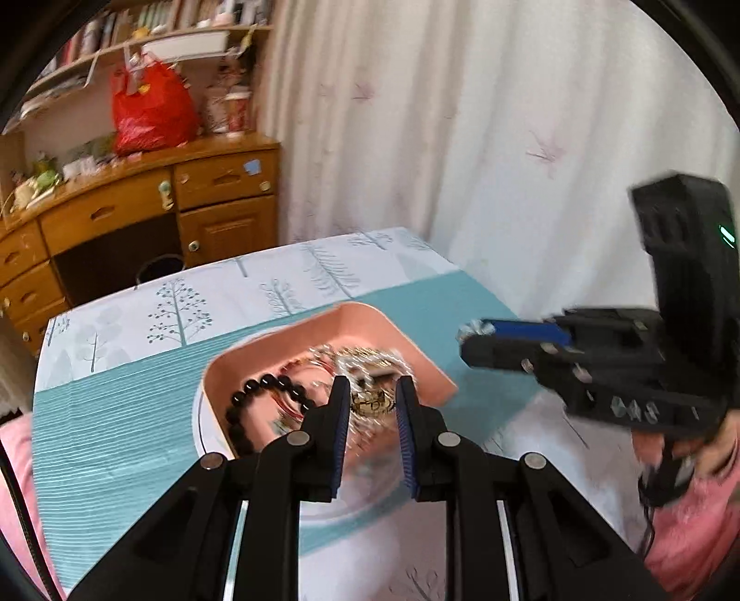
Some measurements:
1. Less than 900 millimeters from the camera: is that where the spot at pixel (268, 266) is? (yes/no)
Yes
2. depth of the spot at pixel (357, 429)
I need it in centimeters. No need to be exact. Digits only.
21
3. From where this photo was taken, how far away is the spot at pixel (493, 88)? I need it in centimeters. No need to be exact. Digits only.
30
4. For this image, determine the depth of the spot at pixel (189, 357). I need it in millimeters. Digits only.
247
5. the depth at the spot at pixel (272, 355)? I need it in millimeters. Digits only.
248
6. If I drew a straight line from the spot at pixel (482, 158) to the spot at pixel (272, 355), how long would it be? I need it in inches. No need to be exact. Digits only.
15
